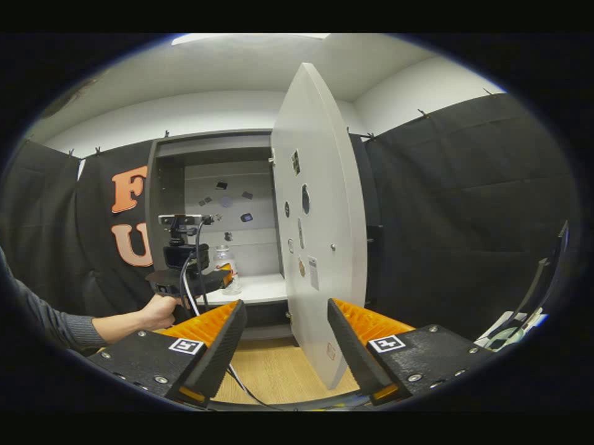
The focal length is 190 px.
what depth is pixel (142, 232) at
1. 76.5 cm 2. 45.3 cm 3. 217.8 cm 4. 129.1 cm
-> 1
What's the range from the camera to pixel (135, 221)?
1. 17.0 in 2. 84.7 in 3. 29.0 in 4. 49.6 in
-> 3
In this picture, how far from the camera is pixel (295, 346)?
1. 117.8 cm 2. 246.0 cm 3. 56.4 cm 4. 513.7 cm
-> 3
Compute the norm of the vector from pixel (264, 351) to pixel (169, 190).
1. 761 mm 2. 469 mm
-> 1
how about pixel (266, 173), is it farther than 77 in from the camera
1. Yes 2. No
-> 2
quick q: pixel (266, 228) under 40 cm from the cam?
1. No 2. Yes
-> 1
